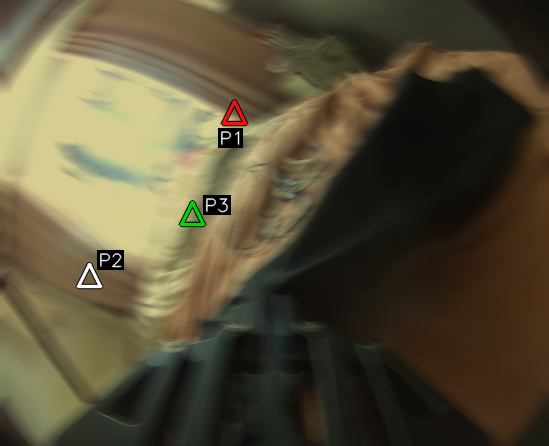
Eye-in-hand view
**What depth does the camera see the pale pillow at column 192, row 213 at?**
0.860 metres

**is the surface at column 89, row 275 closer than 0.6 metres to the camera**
Nope

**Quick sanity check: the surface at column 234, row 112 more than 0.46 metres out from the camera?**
Yep

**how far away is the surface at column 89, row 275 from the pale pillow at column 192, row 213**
0.733 metres

